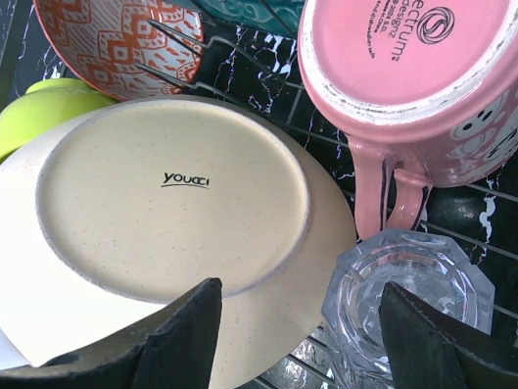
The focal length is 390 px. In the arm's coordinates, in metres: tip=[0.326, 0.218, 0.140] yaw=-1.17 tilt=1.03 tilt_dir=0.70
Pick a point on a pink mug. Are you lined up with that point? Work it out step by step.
Pink mug: pixel (427, 83)
Where the gripper would land, going straight down: (384, 281)
Gap right in the image ≈ 0.053 m
Gap up in the image ≈ 0.067 m
Image right, in the arm's axes = (cos(yaw), sin(yaw)) = (cos(-1.17), sin(-1.17)) = (0.390, -0.921)
Image up, in the arm's axes = (-sin(yaw), cos(yaw)) = (0.921, 0.390)
Move = gap right · image right + gap up · image up = 0.053 · (0.390, -0.921) + 0.067 · (0.921, 0.390) = (0.082, -0.023) m
Target = tip + move = (0.326, 0.218) + (0.082, -0.023) = (0.408, 0.195) m
Distance to move = √(0.082² + (-0.023)²) = 0.085 m
Lined up (within 0.02 m)? 0.085 ≥ 0.02, so no
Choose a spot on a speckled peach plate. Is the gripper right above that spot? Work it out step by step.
Speckled peach plate: pixel (142, 200)
Where the gripper would land, going straight down: (384, 281)
Gap right in the image ≈ -0.086 m
Gap up in the image ≈ 0.043 m
Image right, in the arm's axes = (cos(yaw), sin(yaw)) = (cos(-1.17), sin(-1.17)) = (0.390, -0.921)
Image up, in the arm's axes = (-sin(yaw), cos(yaw)) = (0.921, 0.390)
Move = gap right · image right + gap up · image up = -0.086 · (0.390, -0.921) + 0.043 · (0.921, 0.390) = (0.006, 0.096) m
Target = tip + move = (0.326, 0.218) + (0.006, 0.096) = (0.332, 0.314) m
Distance to move = √(0.006² + 0.096²) = 0.096 m
Lined up (within 0.02 m)? 0.096 ≥ 0.02, so no
